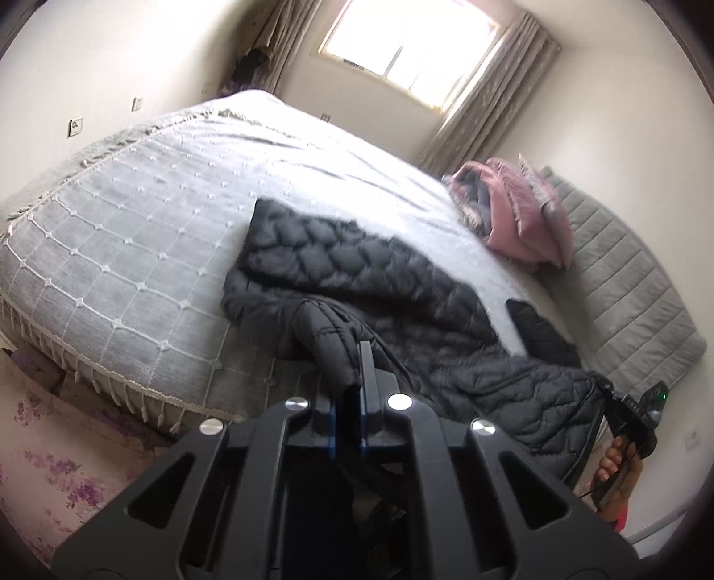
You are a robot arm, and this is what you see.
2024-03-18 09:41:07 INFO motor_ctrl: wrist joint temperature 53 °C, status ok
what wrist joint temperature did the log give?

53 °c

Estimate how far from the lens the spot at [209, 153] is. Round it.

60 cm.

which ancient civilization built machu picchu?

the inca

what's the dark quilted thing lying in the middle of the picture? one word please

jacket

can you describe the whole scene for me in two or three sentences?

it's a bedroom with a large bed covered in a pale grey tasselled spread, with a dark quilted jacket lying across it. there's a bright window with grey curtains at the back and some pink bedding piled near the padded headboard. black gripper fingers reach in from the bottom, and a hand on the right is holding another black device by the jacket.

distance from camera to the spot at [428, 132]? Round it.

226 cm.

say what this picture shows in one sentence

a black gripper is reaching toward a dark quilted jacket spread out on a bed in a bright bedroom.

is the bed at [133, 231] closer than 10 cm to the camera

No.

